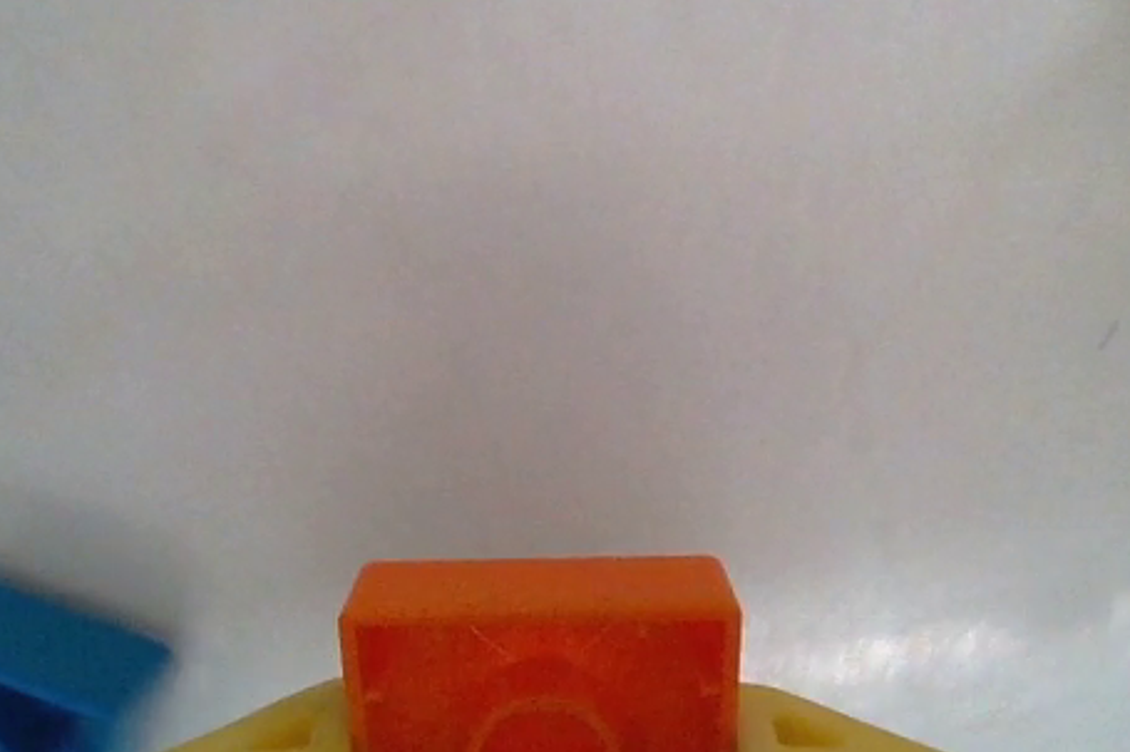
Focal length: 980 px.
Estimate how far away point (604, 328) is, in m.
0.129
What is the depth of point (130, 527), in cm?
13.1
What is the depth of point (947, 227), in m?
0.127
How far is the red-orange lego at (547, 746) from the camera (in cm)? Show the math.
Physical size ~ 3.0 cm
Opposite edges: (355, 750), (732, 744)
Apparent size = sqrt((732 - 355)**2 + (750 - 744)**2) = 377 px
Distance = focal length * physical size / apparent size = 980 * 3.0 / 377 = 7.8 cm
